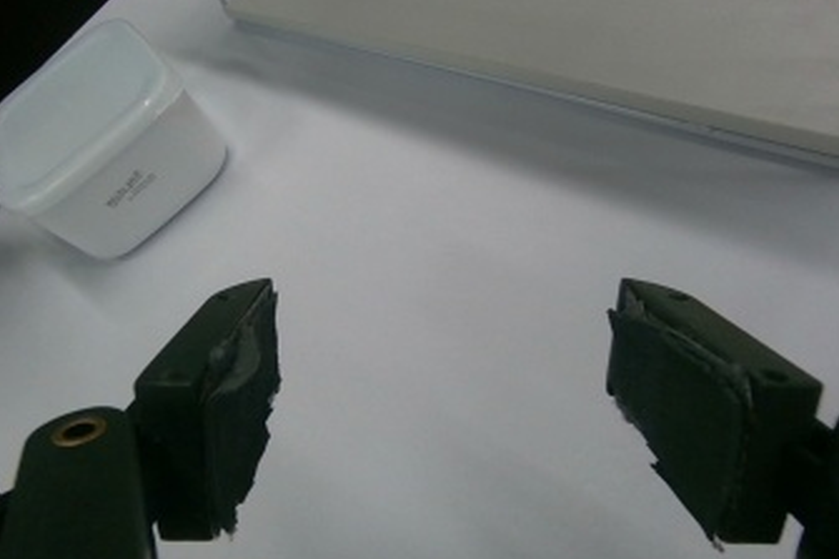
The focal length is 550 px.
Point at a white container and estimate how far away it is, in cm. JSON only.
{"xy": [106, 141], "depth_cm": 26.8}
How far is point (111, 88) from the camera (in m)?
0.285
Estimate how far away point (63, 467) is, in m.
0.061
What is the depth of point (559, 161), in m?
0.244
